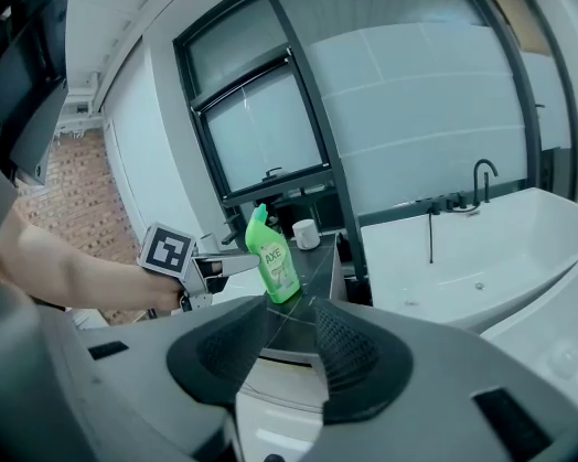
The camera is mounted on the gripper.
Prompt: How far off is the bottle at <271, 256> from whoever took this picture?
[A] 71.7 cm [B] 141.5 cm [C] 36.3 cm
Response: C

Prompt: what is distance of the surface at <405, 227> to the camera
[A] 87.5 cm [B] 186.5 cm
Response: A

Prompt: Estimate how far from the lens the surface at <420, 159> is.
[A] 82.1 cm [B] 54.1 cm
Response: A

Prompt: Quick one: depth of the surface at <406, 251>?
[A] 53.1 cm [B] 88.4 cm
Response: B

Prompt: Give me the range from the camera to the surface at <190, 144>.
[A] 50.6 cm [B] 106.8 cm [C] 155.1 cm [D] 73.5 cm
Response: B

